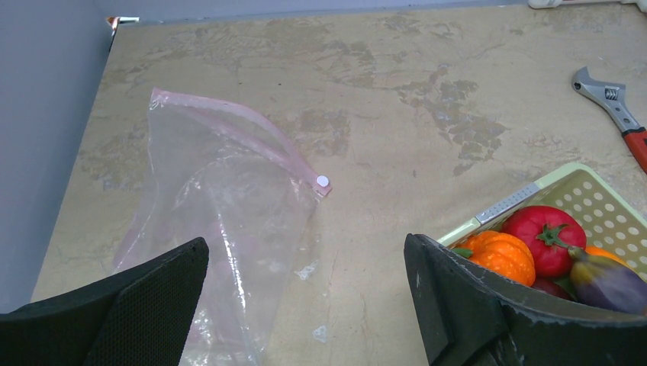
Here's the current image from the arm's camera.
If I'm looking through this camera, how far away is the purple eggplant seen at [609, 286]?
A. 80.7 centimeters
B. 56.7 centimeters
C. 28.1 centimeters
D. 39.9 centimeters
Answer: C
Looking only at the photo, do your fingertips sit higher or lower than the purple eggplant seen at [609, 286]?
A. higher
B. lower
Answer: A
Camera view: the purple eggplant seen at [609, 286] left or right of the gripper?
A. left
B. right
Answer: B
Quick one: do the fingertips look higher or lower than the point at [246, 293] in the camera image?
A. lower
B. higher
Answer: B
